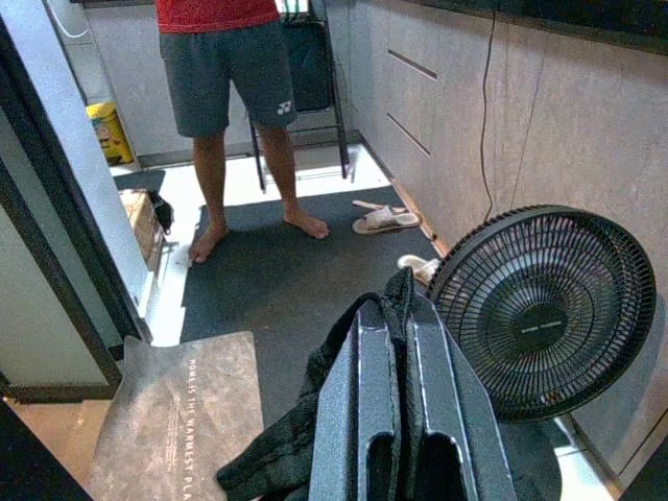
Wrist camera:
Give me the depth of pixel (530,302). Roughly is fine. 59 centimeters
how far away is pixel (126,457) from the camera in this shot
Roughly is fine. 90 centimeters
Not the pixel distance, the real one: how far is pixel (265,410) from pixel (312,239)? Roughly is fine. 66 centimeters
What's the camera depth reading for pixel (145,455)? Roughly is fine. 91 centimeters
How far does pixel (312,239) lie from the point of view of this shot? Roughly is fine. 150 centimeters
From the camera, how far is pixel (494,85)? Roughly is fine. 96 centimeters
